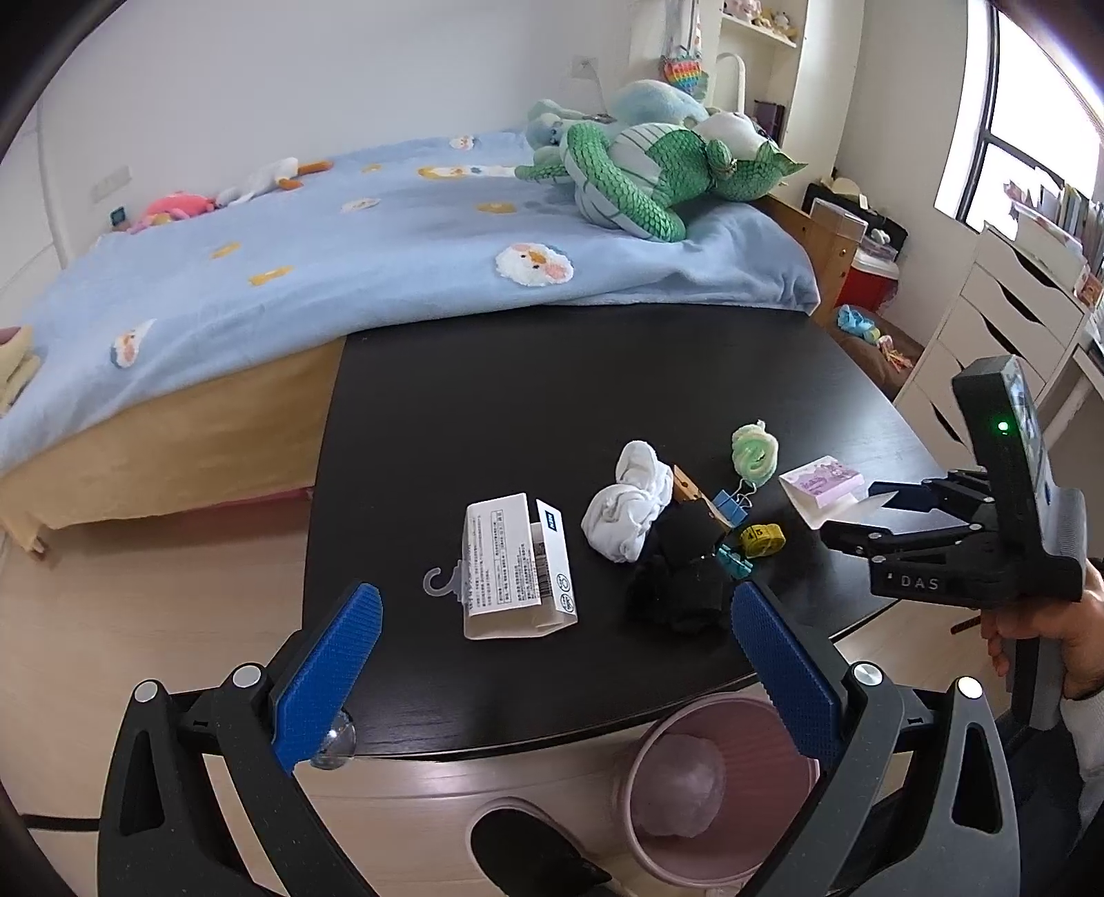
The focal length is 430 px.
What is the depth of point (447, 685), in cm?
19.4
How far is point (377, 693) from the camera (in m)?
0.186
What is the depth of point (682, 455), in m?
0.306
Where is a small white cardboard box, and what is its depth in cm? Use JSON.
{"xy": [515, 580], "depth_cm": 19.4}
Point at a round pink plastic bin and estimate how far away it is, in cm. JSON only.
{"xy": [768, 780], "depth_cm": 34.5}
